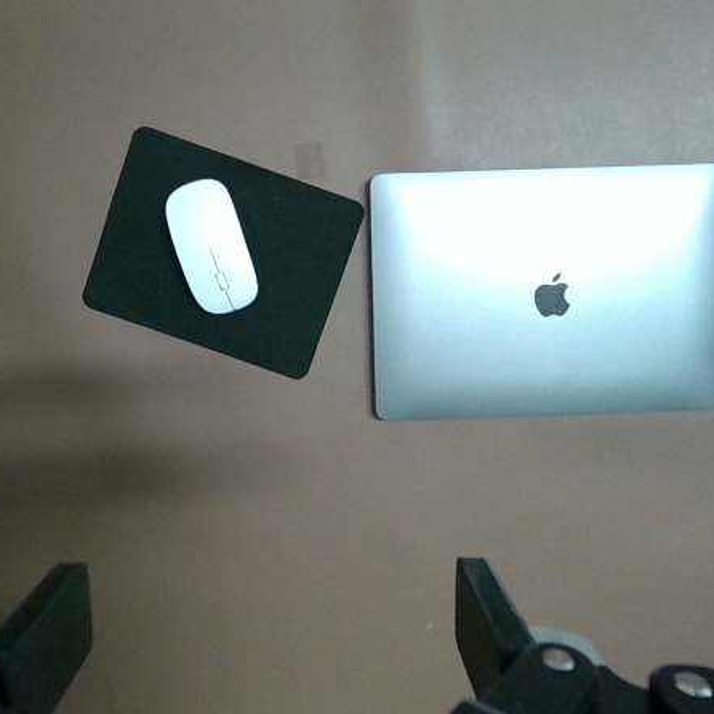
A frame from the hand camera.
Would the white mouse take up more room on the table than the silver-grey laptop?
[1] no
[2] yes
1
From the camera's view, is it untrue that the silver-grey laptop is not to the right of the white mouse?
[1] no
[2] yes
2
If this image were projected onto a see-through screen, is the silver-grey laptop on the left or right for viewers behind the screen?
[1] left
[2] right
1
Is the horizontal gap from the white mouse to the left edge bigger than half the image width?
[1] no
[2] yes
1
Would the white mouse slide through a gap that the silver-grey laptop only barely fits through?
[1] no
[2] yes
2
